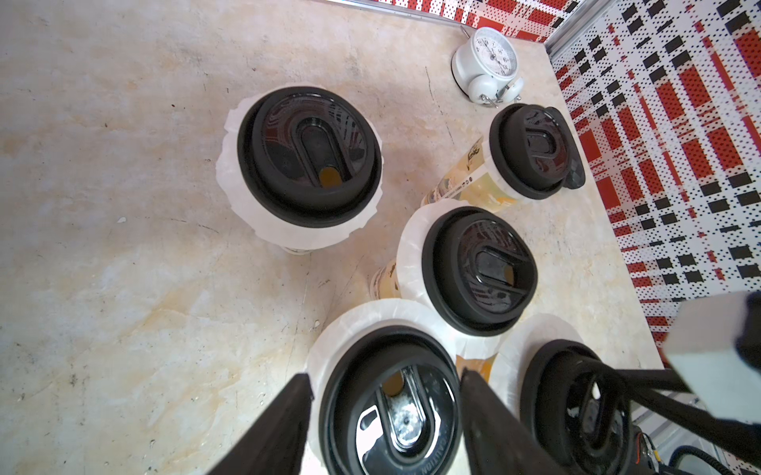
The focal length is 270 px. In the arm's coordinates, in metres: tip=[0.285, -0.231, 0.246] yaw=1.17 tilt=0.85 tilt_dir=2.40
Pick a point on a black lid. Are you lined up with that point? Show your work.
Black lid: at (391, 415)
Where the gripper would land if it went straight down: (346, 365)
Error right in the image ≈ 0.023 m
Error up in the image ≈ -0.024 m
Image right, in the arm's axes = (cos(yaw), sin(yaw)) = (cos(1.17), sin(1.17)) = (0.390, 0.921)
Image up, in the arm's axes = (-sin(yaw), cos(yaw)) = (-0.921, 0.390)
Move = error right · image right + error up · image up = 0.023 · (0.390, 0.921) + (-0.024) · (-0.921, 0.390) = (0.031, 0.012) m
Target = tip + move = (0.285, -0.231) + (0.031, 0.012) = (0.316, -0.219) m
Length of the move = √(0.031² + 0.012²) = 0.033 m
Lined up (within 0.02 m)? 0.033 ≥ 0.02, so no
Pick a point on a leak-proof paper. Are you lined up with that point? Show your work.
Leak-proof paper: at (263, 224)
Where the gripper would land if it went straight down: (346, 365)
Error right in the image ≈ -0.051 m
Error up in the image ≈ 0.073 m
Image right, in the arm's axes = (cos(yaw), sin(yaw)) = (cos(1.17), sin(1.17)) = (0.390, 0.921)
Image up, in the arm's axes = (-sin(yaw), cos(yaw)) = (-0.921, 0.390)
Move = error right · image right + error up · image up = -0.051 · (0.390, 0.921) + 0.073 · (-0.921, 0.390) = (-0.087, -0.019) m
Target = tip + move = (0.285, -0.231) + (-0.087, -0.019) = (0.198, -0.250) m
Length of the move = √((-0.087)² + (-0.019)²) = 0.089 m
Lined up (within 0.02 m)? 0.089 ≥ 0.02, so no
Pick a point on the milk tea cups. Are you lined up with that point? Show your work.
Milk tea cups: at (465, 185)
Where the gripper would land if it went straight down: (346, 365)
Error right in the image ≈ 0.137 m
Error up in the image ≈ 0.155 m
Image right, in the arm's axes = (cos(yaw), sin(yaw)) = (cos(1.17), sin(1.17)) = (0.390, 0.921)
Image up, in the arm's axes = (-sin(yaw), cos(yaw)) = (-0.921, 0.390)
Move = error right · image right + error up · image up = 0.137 · (0.390, 0.921) + 0.155 · (-0.921, 0.390) = (-0.089, 0.187) m
Target = tip + move = (0.285, -0.231) + (-0.089, 0.187) = (0.196, -0.044) m
Length of the move = √((-0.089)² + 0.187²) = 0.207 m
Lined up (within 0.02 m)? 0.207 ≥ 0.02, so no
